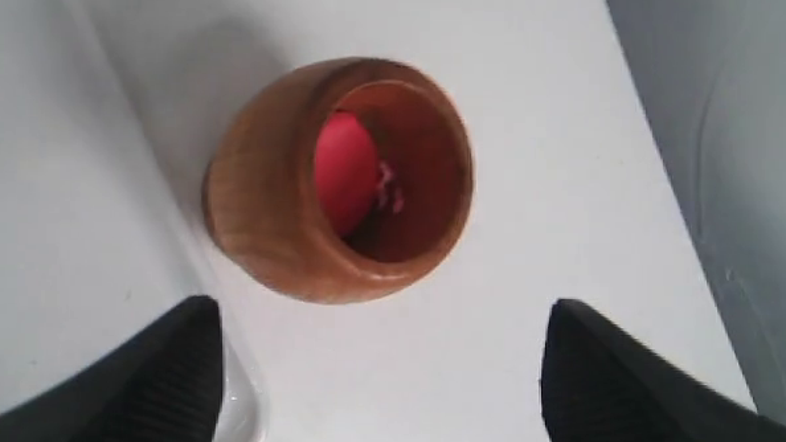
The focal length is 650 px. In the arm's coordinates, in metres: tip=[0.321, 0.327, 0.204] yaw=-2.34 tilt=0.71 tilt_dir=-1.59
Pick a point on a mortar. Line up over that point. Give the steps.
Mortar: pixel (252, 209)
Where the gripper would land: (120, 306)
Error right in the image ≈ 0.029 m
Error up in the image ≈ 0.042 m
Image right, in the arm's axes = (cos(yaw), sin(yaw)) = (cos(-2.34), sin(-2.34)) = (-0.696, -0.718)
Image up, in the arm's axes = (-sin(yaw), cos(yaw)) = (0.718, -0.696)
Move = error right · image right + error up · image up = 0.029 · (-0.696, -0.718) + 0.042 · (0.718, -0.696) = (0.010, -0.050) m
Target = tip + move = (0.321, 0.327) + (0.010, -0.050) = (0.331, 0.277) m
Length of the move = √(0.010² + (-0.050)²) = 0.051 m
Lined up to begin with (within 0.02 m)? 0.051 ≥ 0.02, so no
